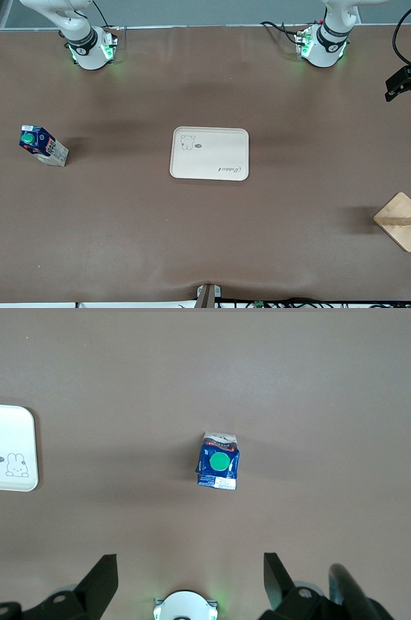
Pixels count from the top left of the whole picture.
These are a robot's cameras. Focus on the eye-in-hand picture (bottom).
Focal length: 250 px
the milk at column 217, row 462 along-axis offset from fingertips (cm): 28
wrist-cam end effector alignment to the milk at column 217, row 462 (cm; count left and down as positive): -3, -3
